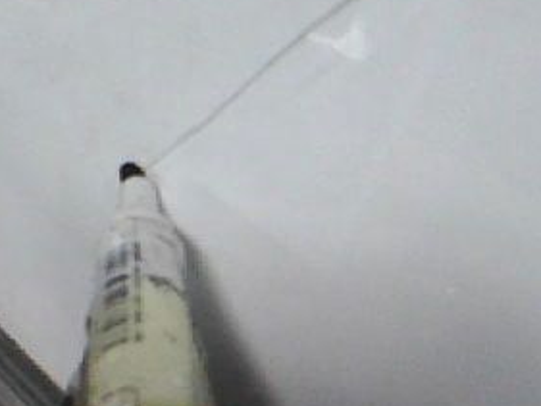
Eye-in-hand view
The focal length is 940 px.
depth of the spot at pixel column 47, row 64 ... 0.19 m.
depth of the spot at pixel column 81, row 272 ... 0.19 m.
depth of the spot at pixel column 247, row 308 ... 0.17 m.
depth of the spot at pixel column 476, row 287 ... 0.14 m.
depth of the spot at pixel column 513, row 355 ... 0.14 m.
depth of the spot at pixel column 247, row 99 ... 0.16 m.
